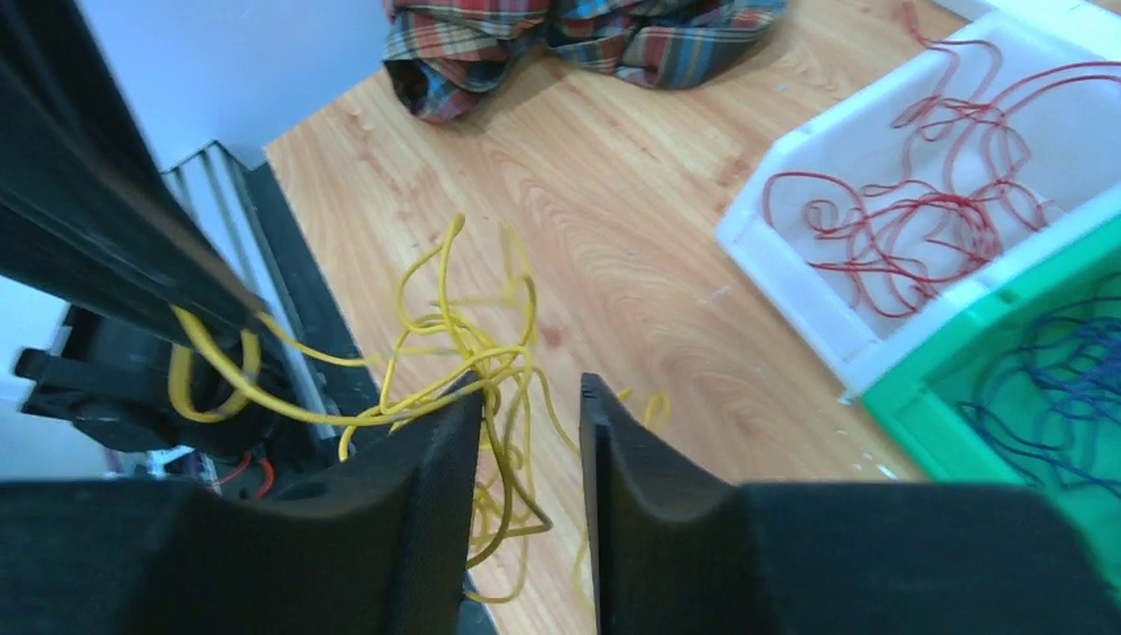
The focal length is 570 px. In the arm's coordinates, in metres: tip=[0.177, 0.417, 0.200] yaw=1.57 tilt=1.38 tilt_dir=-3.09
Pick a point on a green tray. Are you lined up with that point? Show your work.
Green tray: pixel (912, 397)
Spot straight below the gripper: (625, 512)
Gap right in the image ~ 0.139 m
Gap up in the image ~ 0.037 m
Image right, in the arm's axes = (cos(yaw), sin(yaw)) = (cos(1.57), sin(1.57)) = (0.001, 1.000)
Image up, in the arm's axes = (-sin(yaw), cos(yaw)) = (-1.000, 0.001)
Move = gap right * image right + gap up * image up = 0.139 * (0.001, 1.000) + 0.037 * (-1.000, 0.001) = (-0.037, 0.139) m
Target = tip + move = (0.177, 0.417) + (-0.037, 0.139) = (0.140, 0.556) m
Distance to move = sqrt((-0.037)**2 + 0.139**2) = 0.144 m
Lined up (within 0.02 m)? 0.144 >= 0.02, so no
